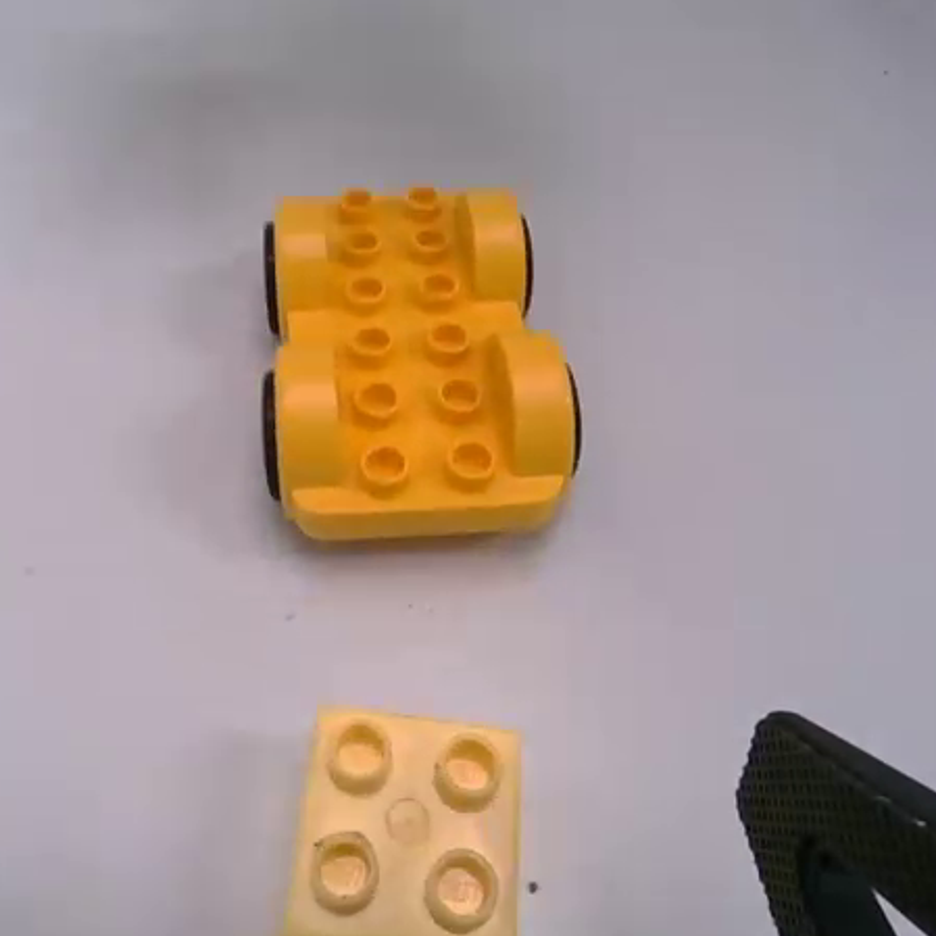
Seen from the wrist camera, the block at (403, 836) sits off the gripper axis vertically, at 2.6 centimeters down.
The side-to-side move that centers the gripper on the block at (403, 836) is 0.7 centimeters to the right.
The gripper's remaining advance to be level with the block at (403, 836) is 1.2 centimeters.
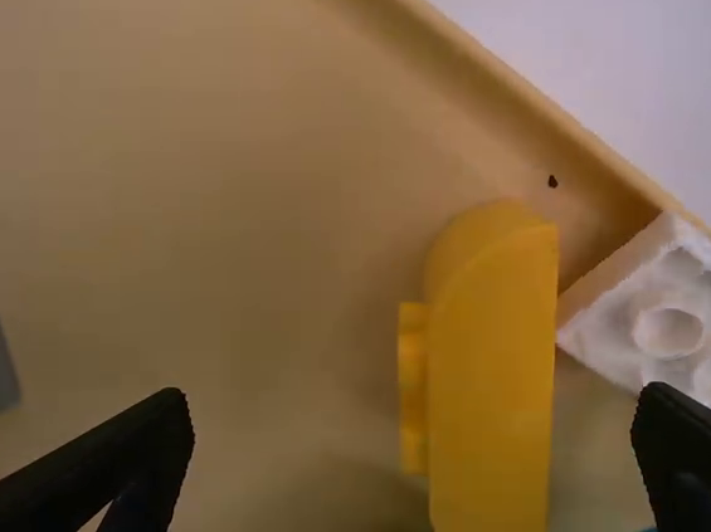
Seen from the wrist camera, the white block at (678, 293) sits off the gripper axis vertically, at 2.3 centimeters up.
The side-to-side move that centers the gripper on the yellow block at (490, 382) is 1.2 centimeters to the right.
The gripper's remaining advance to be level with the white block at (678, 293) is 0.7 centimeters.
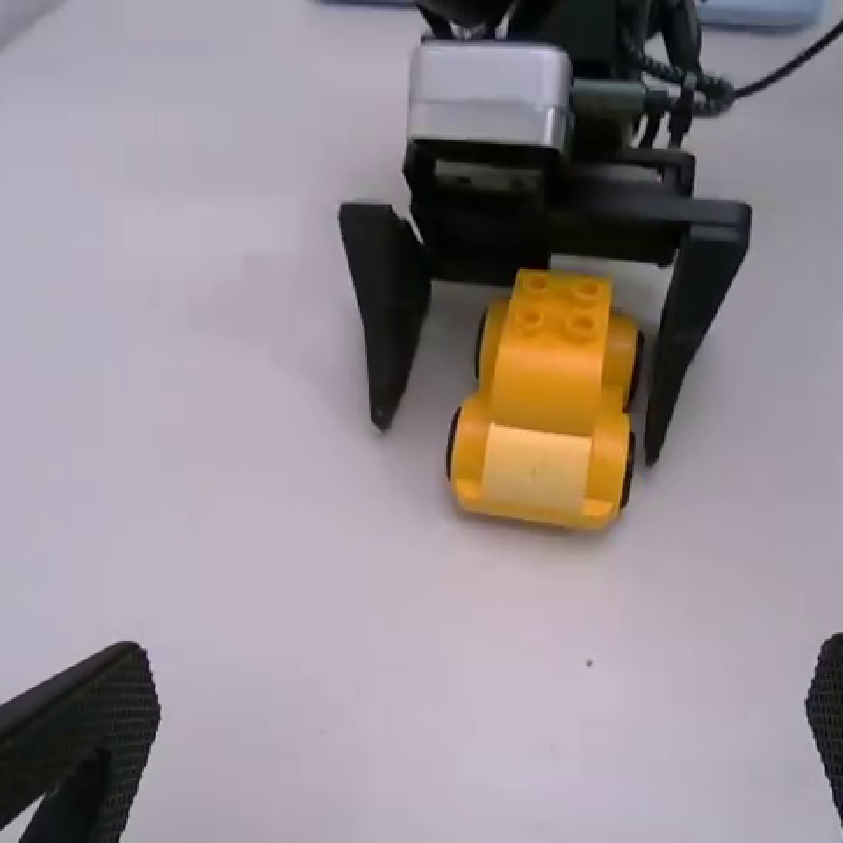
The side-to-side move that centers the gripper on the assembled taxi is 1.9 centimeters to the right.
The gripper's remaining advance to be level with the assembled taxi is 11.9 centimeters.
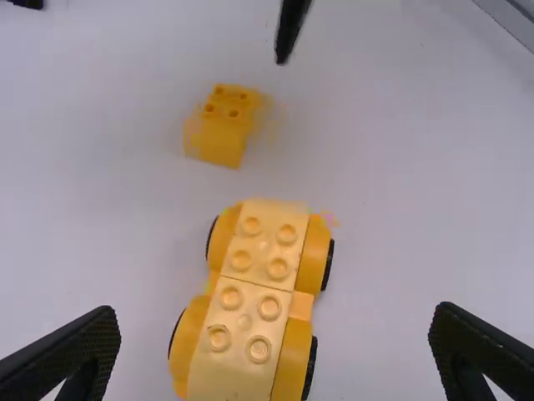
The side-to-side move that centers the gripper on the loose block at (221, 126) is 3.3 centimeters to the left.
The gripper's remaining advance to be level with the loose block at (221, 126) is 13.0 centimeters.
